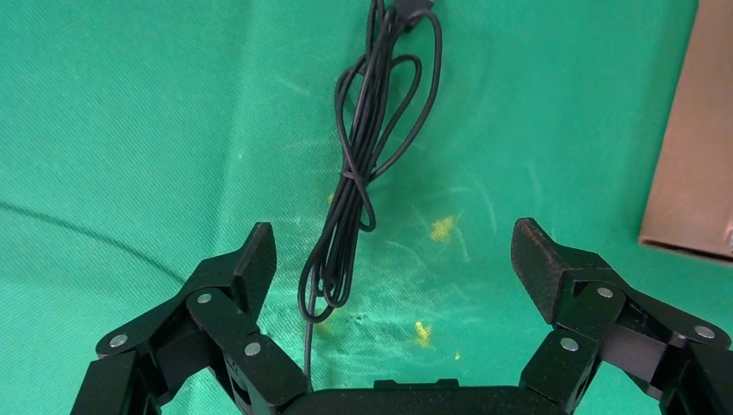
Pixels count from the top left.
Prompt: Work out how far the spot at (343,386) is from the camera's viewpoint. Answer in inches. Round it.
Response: I'd say 7 in.

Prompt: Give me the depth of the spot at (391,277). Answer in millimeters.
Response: Around 185 mm.

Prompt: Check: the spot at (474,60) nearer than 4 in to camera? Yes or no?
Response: no

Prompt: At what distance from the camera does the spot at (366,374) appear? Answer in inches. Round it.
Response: 7 in from the camera.

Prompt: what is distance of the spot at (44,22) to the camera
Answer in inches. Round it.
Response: 6 in from the camera.

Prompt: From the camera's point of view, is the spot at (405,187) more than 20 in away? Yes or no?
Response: no

